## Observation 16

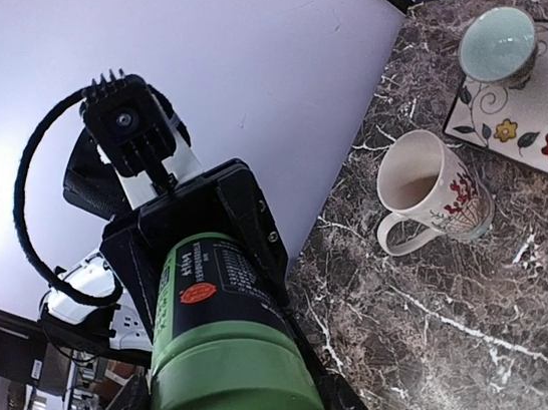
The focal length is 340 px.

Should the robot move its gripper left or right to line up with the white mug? Right
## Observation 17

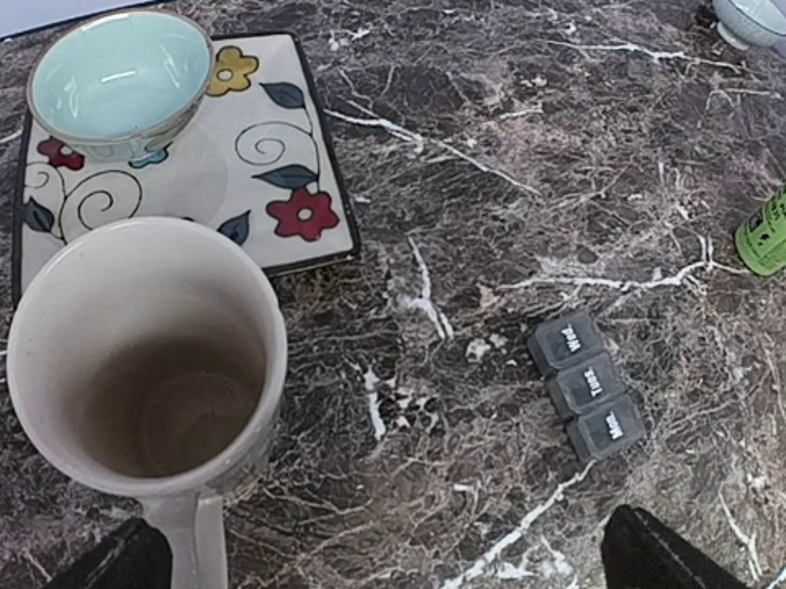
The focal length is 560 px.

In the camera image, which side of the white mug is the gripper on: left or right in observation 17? Right
